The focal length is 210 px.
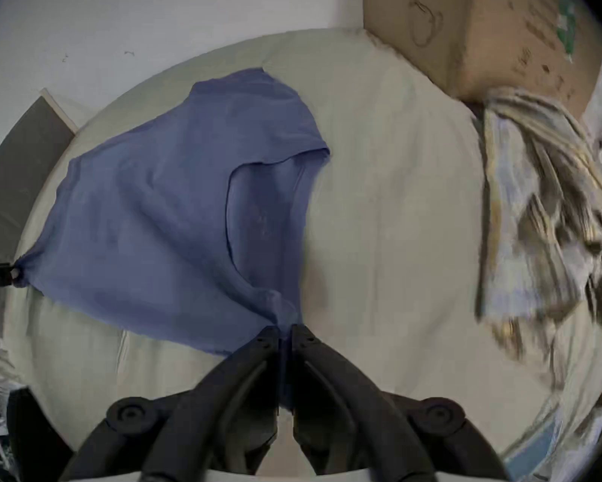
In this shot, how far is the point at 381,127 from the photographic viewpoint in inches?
8.85

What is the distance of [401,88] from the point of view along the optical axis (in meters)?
0.268

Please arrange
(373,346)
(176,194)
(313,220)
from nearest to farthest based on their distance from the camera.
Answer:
1. (373,346)
2. (313,220)
3. (176,194)

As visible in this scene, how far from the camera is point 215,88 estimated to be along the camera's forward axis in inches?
11.14

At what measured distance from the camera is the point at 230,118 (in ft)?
0.792

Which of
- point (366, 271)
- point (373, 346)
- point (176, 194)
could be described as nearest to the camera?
point (373, 346)

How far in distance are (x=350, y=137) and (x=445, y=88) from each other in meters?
0.269

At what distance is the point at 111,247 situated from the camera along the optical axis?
0.604ft

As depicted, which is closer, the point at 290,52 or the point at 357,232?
the point at 357,232

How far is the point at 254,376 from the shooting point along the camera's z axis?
0.066 metres

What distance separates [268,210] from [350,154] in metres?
0.104

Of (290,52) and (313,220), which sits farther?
(290,52)

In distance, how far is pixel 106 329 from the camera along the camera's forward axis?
0.153 metres

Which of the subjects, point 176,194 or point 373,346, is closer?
point 373,346

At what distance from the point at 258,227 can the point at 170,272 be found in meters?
0.092

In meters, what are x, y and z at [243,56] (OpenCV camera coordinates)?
(-0.145, -0.503, 0.422)

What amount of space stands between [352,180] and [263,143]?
0.104 meters

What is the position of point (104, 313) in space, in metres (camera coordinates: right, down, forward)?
(-0.204, 0.077, 0.151)

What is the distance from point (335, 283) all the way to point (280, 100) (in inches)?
9.96

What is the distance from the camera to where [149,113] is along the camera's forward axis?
355 millimetres

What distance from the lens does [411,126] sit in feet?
0.730

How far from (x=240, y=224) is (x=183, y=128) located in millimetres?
199

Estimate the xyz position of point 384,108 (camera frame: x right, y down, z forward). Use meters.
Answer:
(0.118, -0.180, 0.243)
